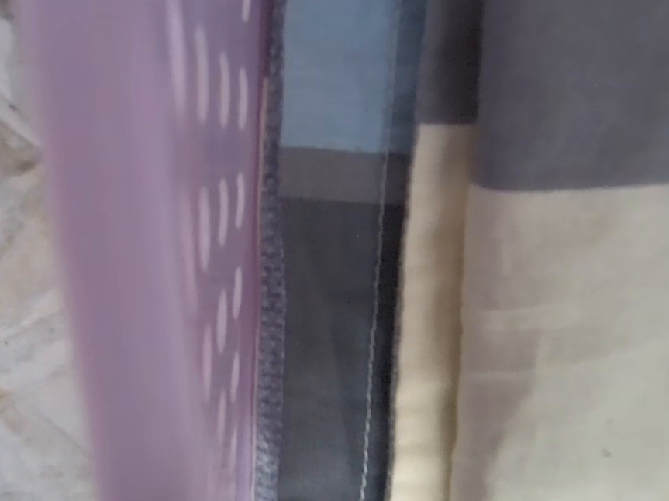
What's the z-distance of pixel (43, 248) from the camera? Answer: 13.9 cm.
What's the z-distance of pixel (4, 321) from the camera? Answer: 14.8 cm.
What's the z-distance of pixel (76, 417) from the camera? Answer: 16.0 cm.
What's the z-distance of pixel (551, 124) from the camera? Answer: 9.5 cm.
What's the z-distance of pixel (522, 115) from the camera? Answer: 9.5 cm.
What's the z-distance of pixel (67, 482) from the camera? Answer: 17.0 cm.
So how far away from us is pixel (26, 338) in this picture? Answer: 14.9 cm.
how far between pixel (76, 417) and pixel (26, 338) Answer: 3.1 cm.
